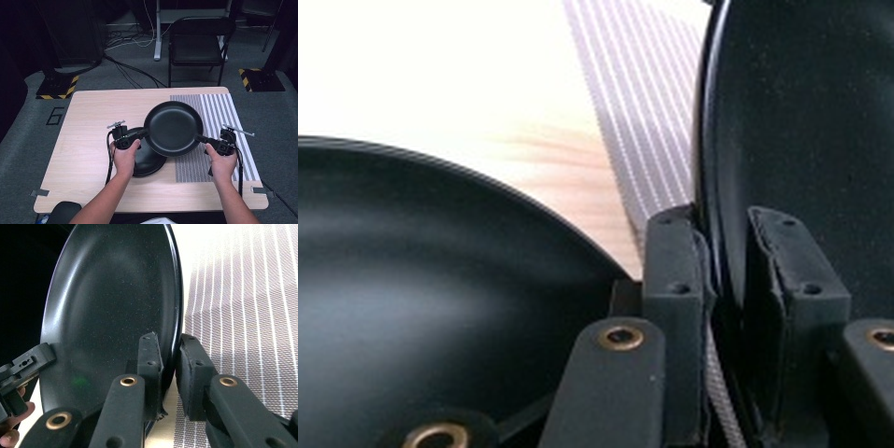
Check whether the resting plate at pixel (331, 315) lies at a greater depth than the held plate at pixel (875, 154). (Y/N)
N
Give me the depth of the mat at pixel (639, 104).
roughly 34.9 cm
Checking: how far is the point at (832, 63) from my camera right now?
roughly 18.5 cm
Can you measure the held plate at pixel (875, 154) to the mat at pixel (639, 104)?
roughly 18.3 cm
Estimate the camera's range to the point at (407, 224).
roughly 18.0 cm
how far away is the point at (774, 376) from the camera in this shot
roughly 7.7 cm
